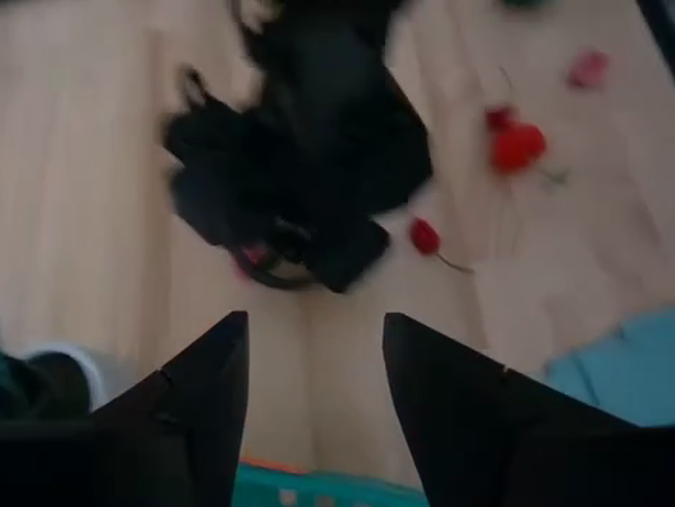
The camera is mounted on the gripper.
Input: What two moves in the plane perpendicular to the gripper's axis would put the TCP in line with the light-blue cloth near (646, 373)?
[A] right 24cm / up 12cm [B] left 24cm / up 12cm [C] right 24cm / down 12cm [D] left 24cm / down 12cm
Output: C
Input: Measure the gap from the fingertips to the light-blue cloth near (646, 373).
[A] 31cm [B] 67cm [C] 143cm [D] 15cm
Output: A
